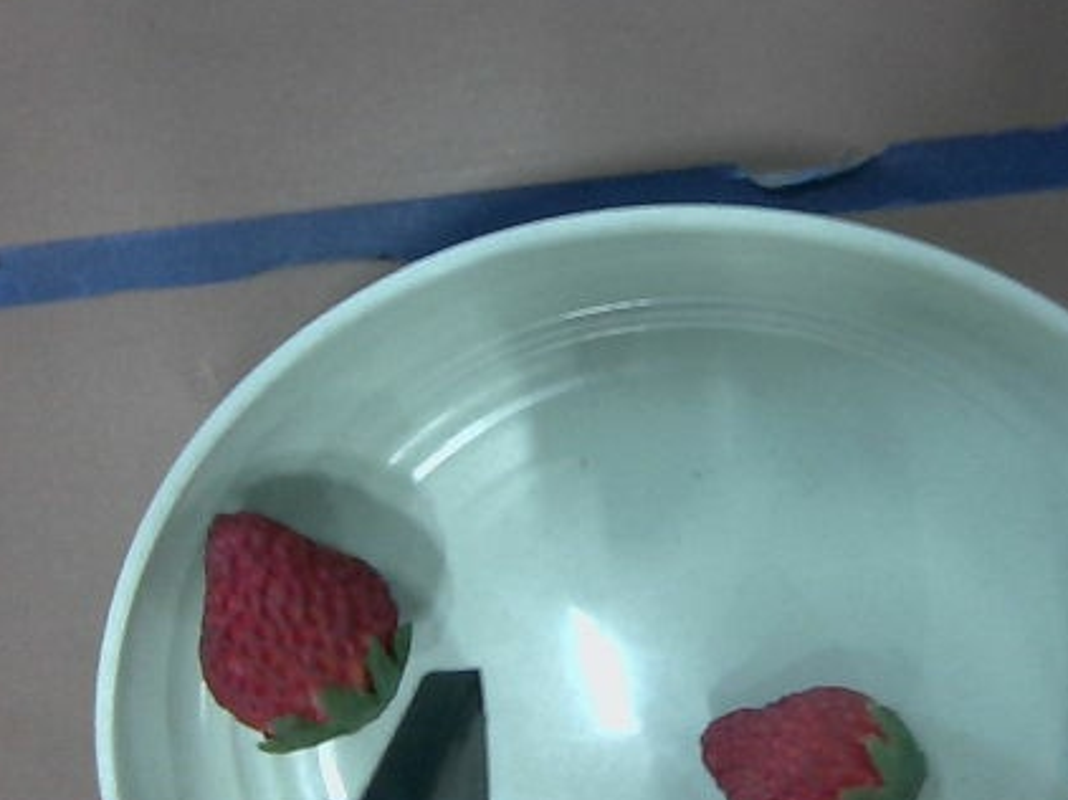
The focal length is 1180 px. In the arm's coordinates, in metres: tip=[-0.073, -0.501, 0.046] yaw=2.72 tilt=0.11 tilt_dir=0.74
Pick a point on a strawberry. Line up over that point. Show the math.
Strawberry: pixel (302, 649)
Where the gripper would land: (785, 585)
Error right in the image ≈ -0.075 m
Error up in the image ≈ -0.003 m
Image right, in the arm's axes = (cos(yaw), sin(yaw)) = (cos(2.72), sin(2.72)) = (-0.912, 0.409)
Image up, in the arm's axes = (-sin(yaw), cos(yaw)) = (-0.409, -0.912)
Move = error right × image right + error up × image up = -0.075 × (-0.912, 0.409) + (-0.003) × (-0.409, -0.912) = (0.070, -0.028) m
New position = tip + move = (-0.073, -0.501) + (0.070, -0.028) = (-0.003, -0.529) m
Length of the move = √(0.070² + (-0.028)²) = 0.075 m
Lined up before moving (within 0.02 m)? 0.075 ≥ 0.02, so no
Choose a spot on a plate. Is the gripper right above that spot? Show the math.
Plate: pixel (671, 469)
Where the gripper would land: (785, 585)
Error right in the image ≈ -0.018 m
Error up in the image ≈ 0.020 m
Image right, in the arm's axes = (cos(yaw), sin(yaw)) = (cos(2.72), sin(2.72)) = (-0.912, 0.409)
Image up, in the arm's axes = (-sin(yaw), cos(yaw)) = (-0.409, -0.912)
Move = error right × image right + error up × image up = -0.018 × (-0.912, 0.409) + 0.020 × (-0.409, -0.912) = (0.008, -0.026) m
New position = tip + move = (-0.073, -0.501) + (0.008, -0.026) = (-0.065, -0.527) m
Length of the move = √(0.008² + (-0.026)²) = 0.027 m
Lined up (within 0.02 m)? 0.027 ≥ 0.02, so no
